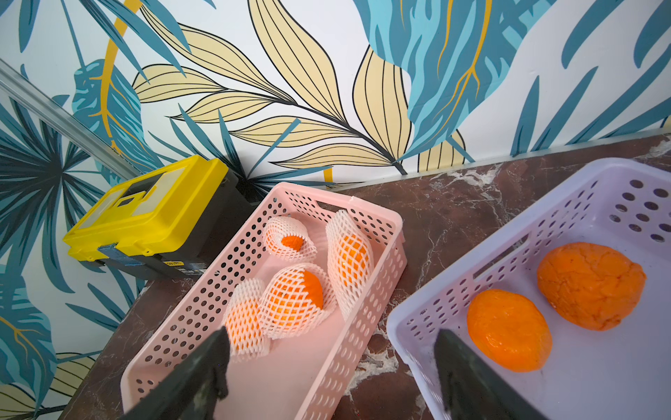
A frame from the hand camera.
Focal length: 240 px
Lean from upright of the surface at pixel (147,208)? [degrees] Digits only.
89
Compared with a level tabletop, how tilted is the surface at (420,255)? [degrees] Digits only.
0
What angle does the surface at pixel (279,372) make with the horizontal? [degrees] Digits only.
4
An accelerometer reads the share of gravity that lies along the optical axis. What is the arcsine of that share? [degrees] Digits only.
42
